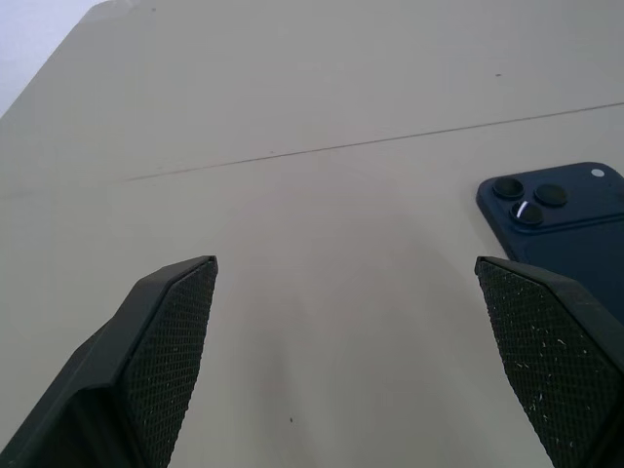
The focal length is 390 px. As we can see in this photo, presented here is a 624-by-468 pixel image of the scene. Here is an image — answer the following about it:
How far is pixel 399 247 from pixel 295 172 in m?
0.086

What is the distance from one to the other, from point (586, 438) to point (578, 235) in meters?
0.147

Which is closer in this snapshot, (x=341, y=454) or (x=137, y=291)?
(x=137, y=291)

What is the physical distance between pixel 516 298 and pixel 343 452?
0.072 m

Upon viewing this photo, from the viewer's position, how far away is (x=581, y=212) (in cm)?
18.7

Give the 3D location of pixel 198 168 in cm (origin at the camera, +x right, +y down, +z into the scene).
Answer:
(-7.6, -4.5, 25.6)

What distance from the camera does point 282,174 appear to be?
0.242 meters

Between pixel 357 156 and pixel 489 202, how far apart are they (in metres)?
0.086

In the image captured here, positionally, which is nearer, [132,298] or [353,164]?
[132,298]

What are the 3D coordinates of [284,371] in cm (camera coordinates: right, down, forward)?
(-1.1, 5.1, 14.3)

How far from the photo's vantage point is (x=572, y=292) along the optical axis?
2.79 inches

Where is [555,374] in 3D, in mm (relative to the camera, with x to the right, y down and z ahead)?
(44, 25, 69)

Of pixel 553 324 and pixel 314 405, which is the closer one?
pixel 553 324

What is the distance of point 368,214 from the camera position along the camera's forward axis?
0.690ft

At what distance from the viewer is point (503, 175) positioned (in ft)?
0.689

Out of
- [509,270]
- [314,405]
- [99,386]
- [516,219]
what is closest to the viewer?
[99,386]

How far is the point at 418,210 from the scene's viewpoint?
210mm

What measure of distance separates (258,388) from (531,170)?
195 mm

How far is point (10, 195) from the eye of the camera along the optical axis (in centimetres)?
25.8

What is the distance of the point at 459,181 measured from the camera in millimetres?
222

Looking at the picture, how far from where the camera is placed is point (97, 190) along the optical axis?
0.820 feet

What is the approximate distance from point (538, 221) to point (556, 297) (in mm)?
130

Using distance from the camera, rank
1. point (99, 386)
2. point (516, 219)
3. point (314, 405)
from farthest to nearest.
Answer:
point (516, 219)
point (314, 405)
point (99, 386)
